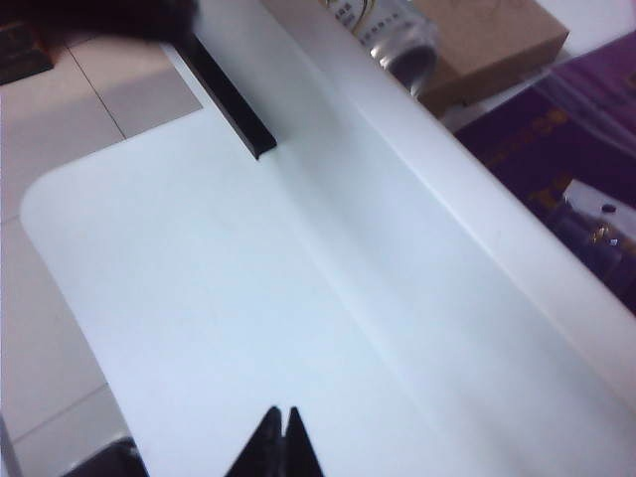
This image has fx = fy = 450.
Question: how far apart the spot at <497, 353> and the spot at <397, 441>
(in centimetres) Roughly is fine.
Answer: 25 centimeters.

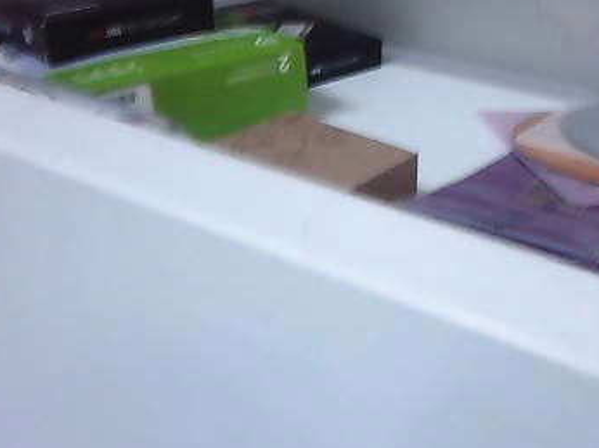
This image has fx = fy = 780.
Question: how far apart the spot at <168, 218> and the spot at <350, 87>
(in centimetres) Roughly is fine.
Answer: 42 centimeters.

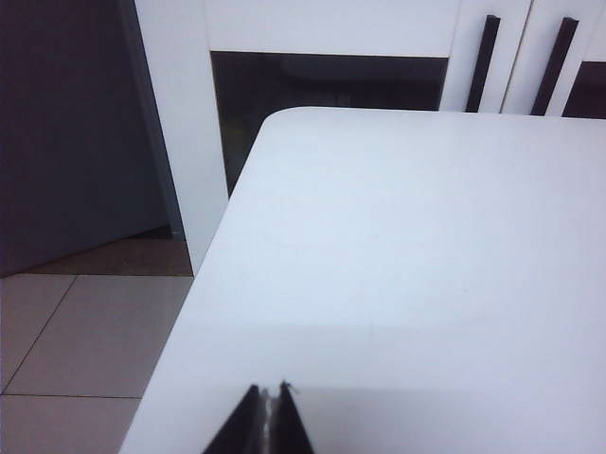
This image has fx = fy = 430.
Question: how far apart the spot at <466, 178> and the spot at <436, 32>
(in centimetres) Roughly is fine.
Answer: 19 centimeters.

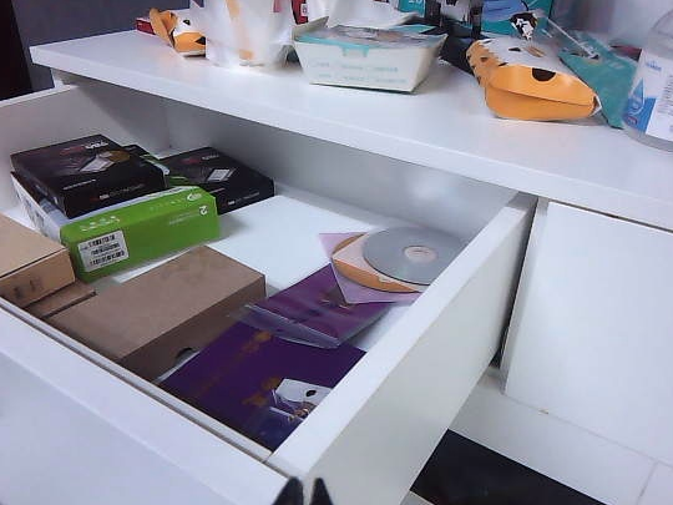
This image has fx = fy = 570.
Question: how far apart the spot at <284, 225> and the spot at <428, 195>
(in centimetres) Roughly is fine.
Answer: 16 centimeters.

